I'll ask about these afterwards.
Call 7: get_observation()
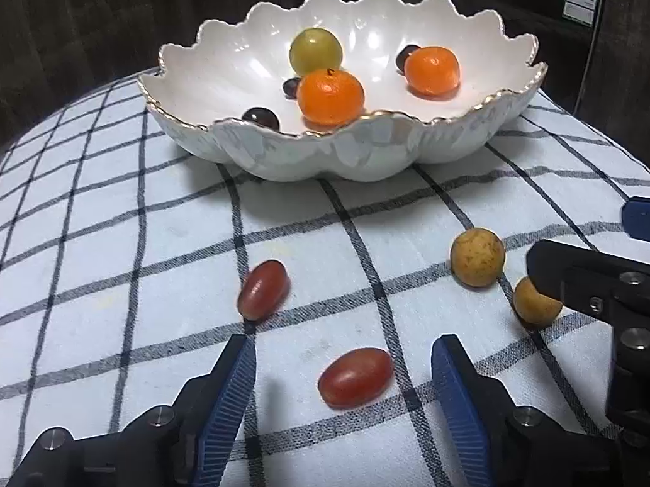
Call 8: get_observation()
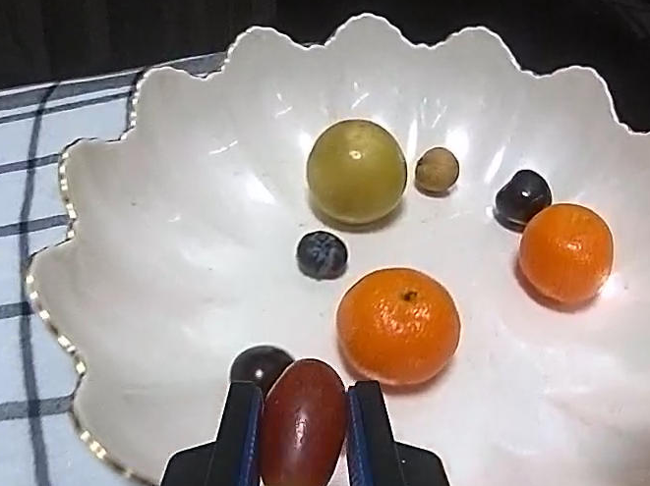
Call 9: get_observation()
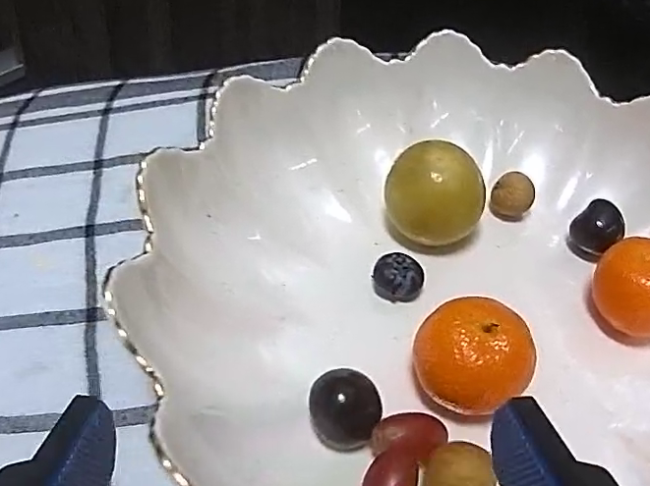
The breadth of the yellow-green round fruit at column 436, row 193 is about 1.9in.
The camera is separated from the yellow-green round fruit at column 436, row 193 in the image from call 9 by 10.4in.
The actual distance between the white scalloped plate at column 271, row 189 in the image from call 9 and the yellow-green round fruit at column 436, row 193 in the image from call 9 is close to 3.0in.
